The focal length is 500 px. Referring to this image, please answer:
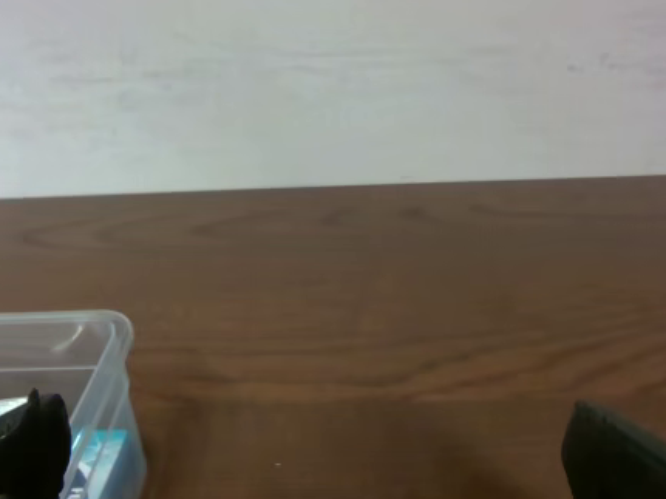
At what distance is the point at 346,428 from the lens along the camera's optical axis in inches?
11.92

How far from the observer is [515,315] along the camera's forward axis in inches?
15.51

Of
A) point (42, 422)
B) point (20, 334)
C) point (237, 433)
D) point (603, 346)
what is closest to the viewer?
point (42, 422)

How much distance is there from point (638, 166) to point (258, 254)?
1.560 feet

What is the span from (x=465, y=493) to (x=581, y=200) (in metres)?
0.42

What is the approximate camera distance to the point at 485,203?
0.57 metres

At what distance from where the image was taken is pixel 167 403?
32.2 centimetres

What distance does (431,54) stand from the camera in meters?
0.55

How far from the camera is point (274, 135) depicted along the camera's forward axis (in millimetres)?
583

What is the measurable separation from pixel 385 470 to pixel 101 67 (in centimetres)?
50.1

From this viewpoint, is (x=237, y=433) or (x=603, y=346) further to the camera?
(x=603, y=346)

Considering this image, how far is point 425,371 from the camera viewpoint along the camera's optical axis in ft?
1.13

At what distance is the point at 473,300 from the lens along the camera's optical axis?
0.41 meters

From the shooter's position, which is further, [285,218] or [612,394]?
[285,218]

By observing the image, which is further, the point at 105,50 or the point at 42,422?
the point at 105,50

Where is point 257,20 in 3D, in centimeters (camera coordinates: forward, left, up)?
(52.1, 7.9, 23.8)

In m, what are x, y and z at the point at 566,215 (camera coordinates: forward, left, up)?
(0.540, -0.247, 0.036)

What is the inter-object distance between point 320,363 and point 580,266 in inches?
10.19

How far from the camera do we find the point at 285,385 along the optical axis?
0.34 m

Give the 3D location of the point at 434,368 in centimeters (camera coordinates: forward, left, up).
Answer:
(34.6, -7.0, -8.2)

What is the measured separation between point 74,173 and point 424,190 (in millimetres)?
423

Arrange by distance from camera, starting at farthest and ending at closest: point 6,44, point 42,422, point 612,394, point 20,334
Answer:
1. point 6,44
2. point 612,394
3. point 20,334
4. point 42,422

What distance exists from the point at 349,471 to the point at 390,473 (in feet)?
0.07
